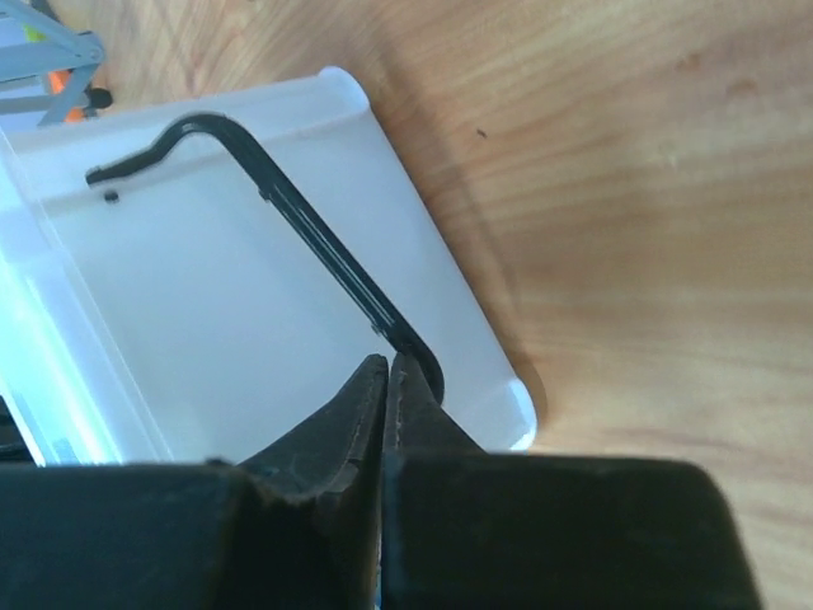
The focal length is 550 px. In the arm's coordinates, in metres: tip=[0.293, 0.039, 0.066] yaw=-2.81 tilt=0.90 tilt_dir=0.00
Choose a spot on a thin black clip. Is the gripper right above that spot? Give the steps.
Thin black clip: at (278, 191)
Spot straight below the gripper: (516, 294)
Error right in the image ≈ -0.036 m
Error up in the image ≈ 0.042 m
Image right, in the arm's axes = (cos(yaw), sin(yaw)) = (cos(-2.81), sin(-2.81)) = (-0.946, -0.326)
Image up, in the arm's axes = (-sin(yaw), cos(yaw)) = (0.326, -0.946)
Move = error right × image right + error up × image up = -0.036 × (-0.946, -0.326) + 0.042 × (0.326, -0.946) = (0.048, -0.028) m
New position = tip + move = (0.293, 0.039) + (0.048, -0.028) = (0.341, 0.011) m
Length of the move = √(0.048² + (-0.028)²) = 0.056 m
Lined up (within 0.02 m)? 0.056 ≥ 0.02, so no
